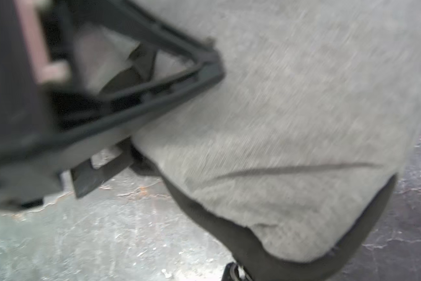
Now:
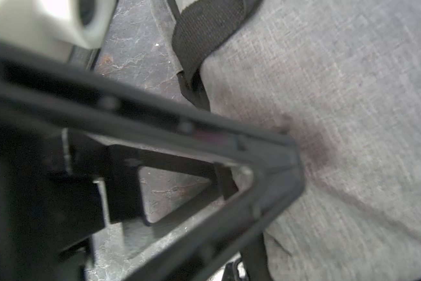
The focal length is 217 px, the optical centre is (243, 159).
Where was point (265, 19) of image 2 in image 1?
hidden
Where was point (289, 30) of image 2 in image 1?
hidden
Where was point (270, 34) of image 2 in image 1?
hidden
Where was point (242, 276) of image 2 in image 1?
on the gripper
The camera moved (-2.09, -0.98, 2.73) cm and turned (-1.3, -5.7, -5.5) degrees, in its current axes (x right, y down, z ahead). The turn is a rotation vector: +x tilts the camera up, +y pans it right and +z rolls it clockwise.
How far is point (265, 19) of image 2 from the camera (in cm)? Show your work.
Match in image 1: hidden, so can't triangulate
Depth ≈ 10.4 cm
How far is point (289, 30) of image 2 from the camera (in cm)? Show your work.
Match in image 1: hidden, so can't triangulate
Depth ≈ 9.8 cm
